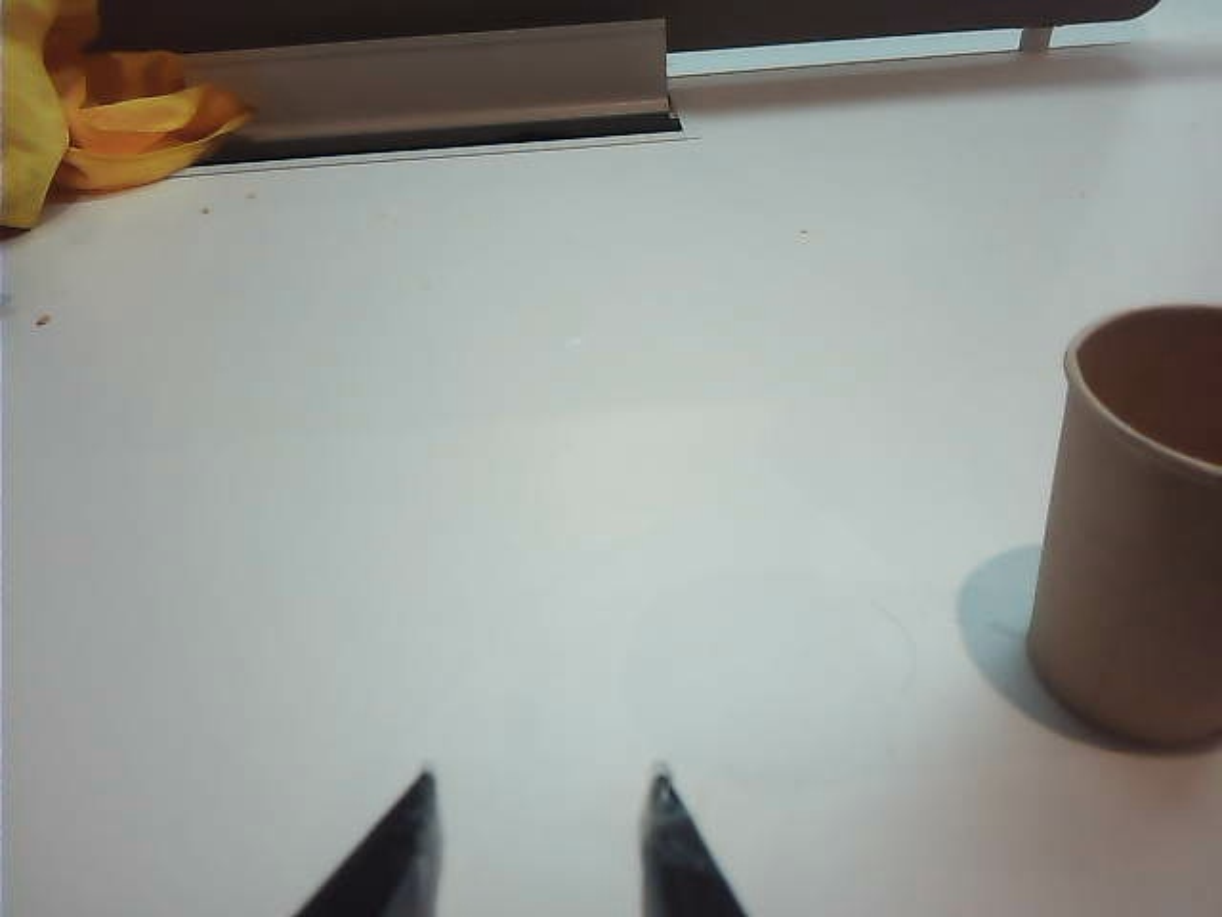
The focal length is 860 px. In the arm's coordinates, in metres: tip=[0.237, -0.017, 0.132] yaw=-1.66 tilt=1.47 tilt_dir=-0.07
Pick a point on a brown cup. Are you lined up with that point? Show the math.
Brown cup: at (1137, 526)
Where the gripper would land if it went straight down: below the image
Gap right in the image ≈ 0.114 m
Gap up in the image ≈ 0.093 m
Image right, in the arm's axes = (cos(yaw), sin(yaw)) = (cos(-1.66), sin(-1.66)) = (-0.089, -0.996)
Image up, in the arm's axes = (-sin(yaw), cos(yaw)) = (0.996, -0.089)
Move = gap right × image right + gap up × image up = 0.114 × (-0.089, -0.996) + 0.093 × (0.996, -0.089) = (0.082, -0.122) m
Target = tip + move = (0.237, -0.017) + (0.082, -0.122) = (0.319, -0.139) m
Distance to move = √(0.082² + (-0.122)²) = 0.147 m
Lined up (within 0.02 m)? 0.147 ≥ 0.02, so no
